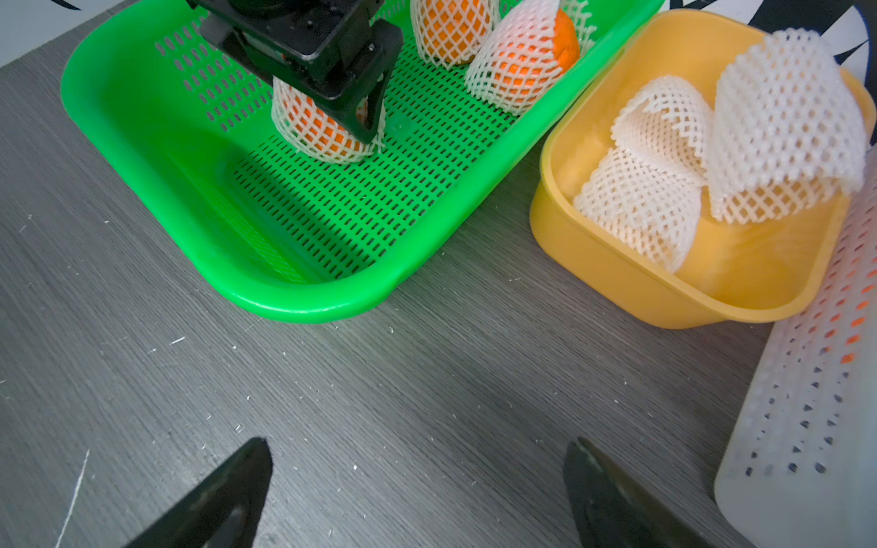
In camera coordinates, the yellow plastic tub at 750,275 has a depth of twenty centimetres.
Seen from the gripper's frame, the fingertips reach the green perforated plastic basket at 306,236 by moving ten centimetres left, zero centimetres up and seventeen centimetres forward.
From the fingertips, the distance to the orange at 455,23 comes to thirty-two centimetres.
Aligning the TCP with the yellow plastic tub requires a shift to the right.
